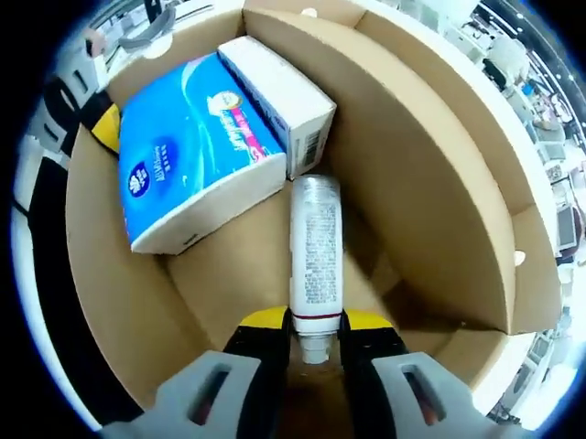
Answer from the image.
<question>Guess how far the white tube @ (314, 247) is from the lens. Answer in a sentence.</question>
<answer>The estimated depth of the white tube @ (314, 247) from the camera is 10.1 centimetres.</answer>
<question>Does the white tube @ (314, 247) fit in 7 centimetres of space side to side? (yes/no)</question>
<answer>Yes.</answer>
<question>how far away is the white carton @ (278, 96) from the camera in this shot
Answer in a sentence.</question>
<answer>Along the camera's viewing axis, the white carton @ (278, 96) is 8.0 centimetres out.</answer>
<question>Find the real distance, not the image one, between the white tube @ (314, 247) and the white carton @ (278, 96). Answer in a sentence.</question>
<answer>The segment joining the white tube @ (314, 247) and the white carton @ (278, 96) has a length of 8.0 centimetres.</answer>
